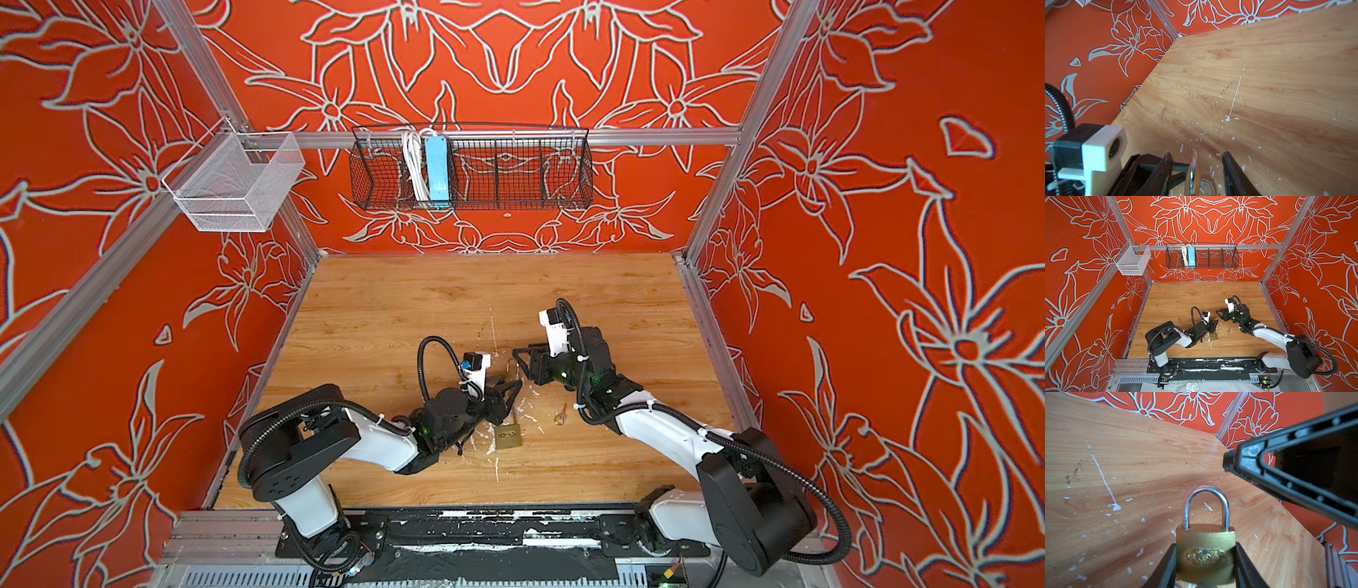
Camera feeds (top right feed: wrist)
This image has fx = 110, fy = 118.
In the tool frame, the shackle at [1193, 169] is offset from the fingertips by 0.1 inches to the left, 0.8 inches down and 0.1 inches forward.
